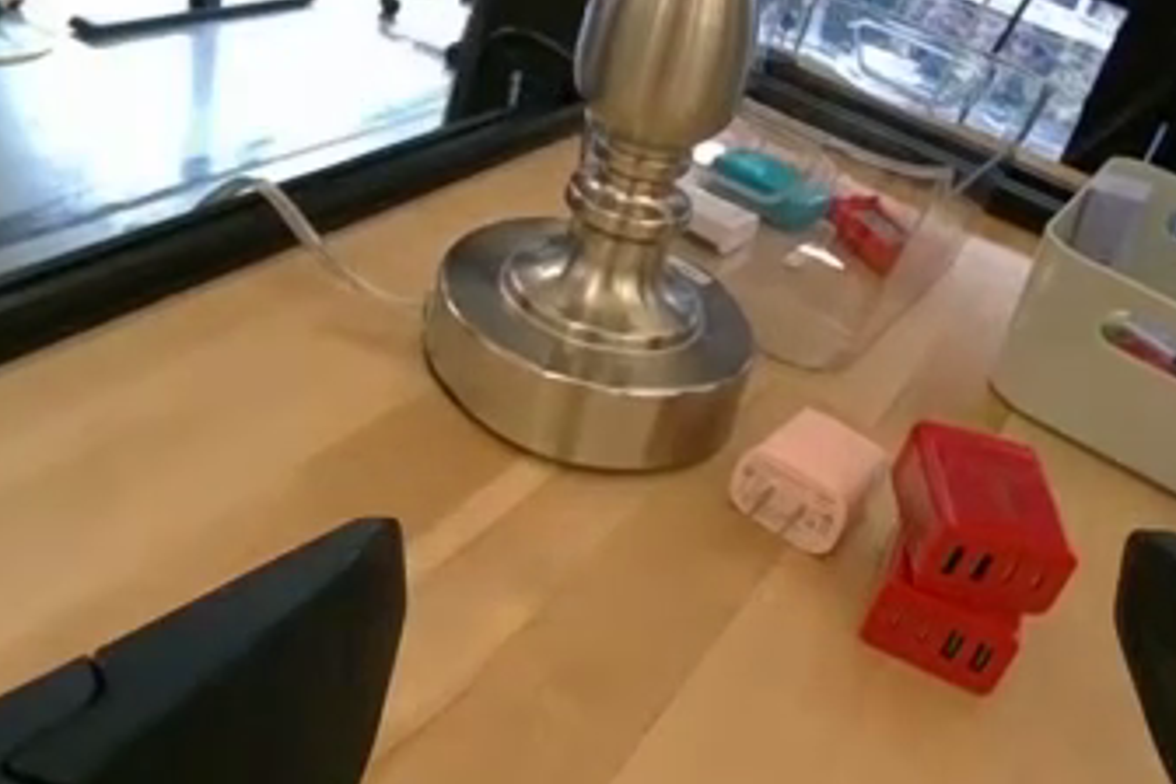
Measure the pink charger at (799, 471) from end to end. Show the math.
Real span ≈ 4.1 cm
Edge pixels: (760, 446), (860, 510)
Apparent span = √((860 - 760)² + (510 - 446)²) = 119 px
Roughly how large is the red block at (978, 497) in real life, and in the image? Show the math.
Real span ≈ 6.4 cm
Edge pixels: (965, 430), (1002, 615)
Apparent span = √((1002 - 965)² + (615 - 430)²) = 189 px
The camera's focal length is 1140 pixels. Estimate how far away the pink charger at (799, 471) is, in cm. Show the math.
Depth = focal length × real span / apparent span = 1140 × 4.1 / 119 = 39.3 cm
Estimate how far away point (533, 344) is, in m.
0.40
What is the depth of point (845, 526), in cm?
39.5
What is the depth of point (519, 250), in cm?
43.8
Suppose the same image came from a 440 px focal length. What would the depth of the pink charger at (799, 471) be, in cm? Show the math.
Depth = focal length × real span / apparent span = 440 × 4.1 / 119 = 15.2 cm
